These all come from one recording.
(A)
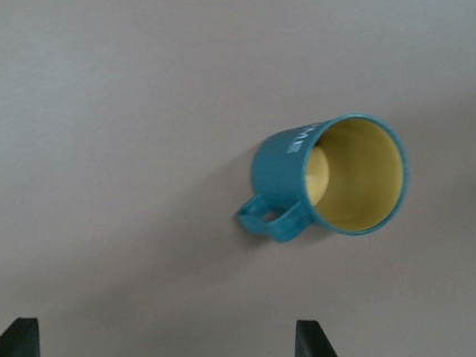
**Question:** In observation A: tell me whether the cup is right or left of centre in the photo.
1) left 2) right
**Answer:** 2)

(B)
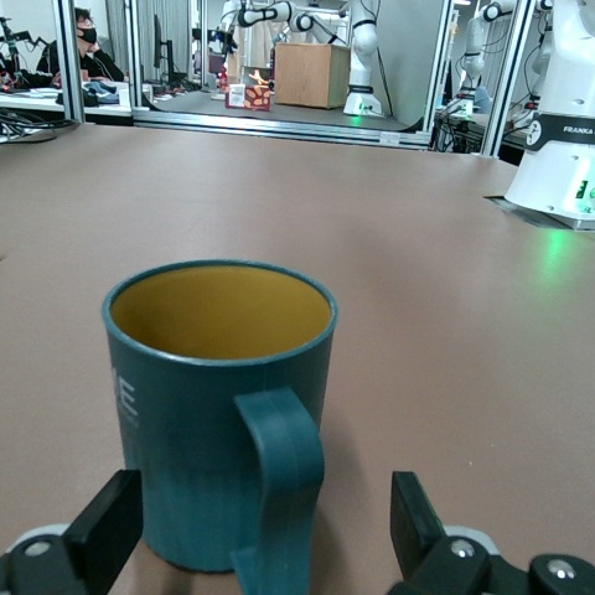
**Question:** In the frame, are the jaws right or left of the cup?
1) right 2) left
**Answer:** 1)

